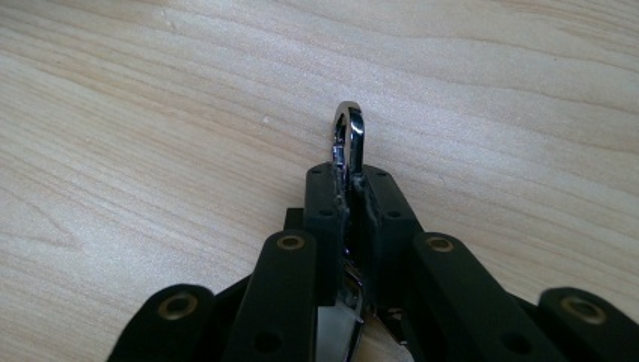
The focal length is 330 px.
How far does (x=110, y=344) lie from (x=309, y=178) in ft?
0.284

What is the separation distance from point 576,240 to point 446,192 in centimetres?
4.8

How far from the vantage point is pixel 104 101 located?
111 millimetres

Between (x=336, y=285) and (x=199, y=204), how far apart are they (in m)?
0.057

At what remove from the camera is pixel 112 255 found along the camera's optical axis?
108 millimetres

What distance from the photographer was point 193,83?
0.369ft

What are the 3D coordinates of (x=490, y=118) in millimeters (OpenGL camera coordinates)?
(60, 22, -115)

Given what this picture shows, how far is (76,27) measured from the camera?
0.369 feet

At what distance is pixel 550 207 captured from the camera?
4.45 inches

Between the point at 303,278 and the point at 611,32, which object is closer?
the point at 303,278

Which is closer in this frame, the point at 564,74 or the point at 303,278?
the point at 303,278

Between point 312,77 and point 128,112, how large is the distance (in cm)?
6.4

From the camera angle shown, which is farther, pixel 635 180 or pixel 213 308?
pixel 635 180

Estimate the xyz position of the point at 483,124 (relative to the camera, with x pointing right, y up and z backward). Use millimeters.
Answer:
(58, 20, -115)

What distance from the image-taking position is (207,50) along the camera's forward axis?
4.46 inches

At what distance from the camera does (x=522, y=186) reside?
0.372ft

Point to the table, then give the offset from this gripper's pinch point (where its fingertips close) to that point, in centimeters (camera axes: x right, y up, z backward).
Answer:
(151, 113), offset (-6.6, 2.9, 0.1)

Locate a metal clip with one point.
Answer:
(348,136)

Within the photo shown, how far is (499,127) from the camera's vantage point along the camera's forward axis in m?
0.115
